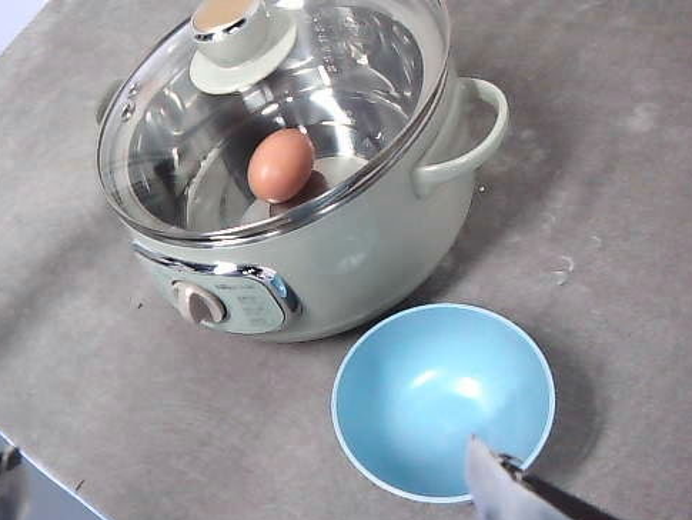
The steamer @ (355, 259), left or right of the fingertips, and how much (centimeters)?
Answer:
Just about 6.1 centimeters to the right.
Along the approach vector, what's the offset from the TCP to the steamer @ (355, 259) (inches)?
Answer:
Looks like 10.0 inches.
